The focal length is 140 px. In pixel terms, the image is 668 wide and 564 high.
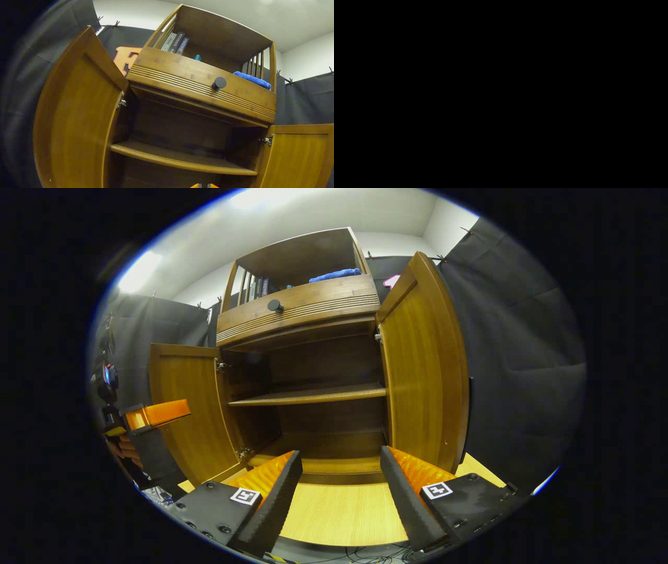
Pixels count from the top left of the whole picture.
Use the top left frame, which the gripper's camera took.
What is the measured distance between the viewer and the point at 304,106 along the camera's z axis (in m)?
0.82

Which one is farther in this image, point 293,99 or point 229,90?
point 293,99

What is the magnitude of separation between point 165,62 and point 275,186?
0.51 metres

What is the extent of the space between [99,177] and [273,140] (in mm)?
515

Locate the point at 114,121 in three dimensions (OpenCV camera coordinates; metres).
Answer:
(-0.149, 0.078, 0.366)

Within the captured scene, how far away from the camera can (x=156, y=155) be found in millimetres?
395

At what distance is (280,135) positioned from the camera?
0.28 meters

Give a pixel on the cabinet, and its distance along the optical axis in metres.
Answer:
(199, 87), 0.377 metres

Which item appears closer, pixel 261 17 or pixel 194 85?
pixel 194 85

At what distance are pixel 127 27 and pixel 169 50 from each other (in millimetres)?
658

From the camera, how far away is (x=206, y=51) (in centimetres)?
81.1

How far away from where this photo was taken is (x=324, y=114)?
1.919 feet

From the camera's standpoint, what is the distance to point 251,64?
70.8cm

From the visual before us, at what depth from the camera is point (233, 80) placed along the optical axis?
1.262ft

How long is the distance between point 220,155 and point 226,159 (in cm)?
7.7

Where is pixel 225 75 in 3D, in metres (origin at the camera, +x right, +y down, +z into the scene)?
(0.171, -0.068, 0.389)

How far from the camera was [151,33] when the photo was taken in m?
1.00

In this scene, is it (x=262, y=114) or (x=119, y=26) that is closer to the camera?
(x=262, y=114)
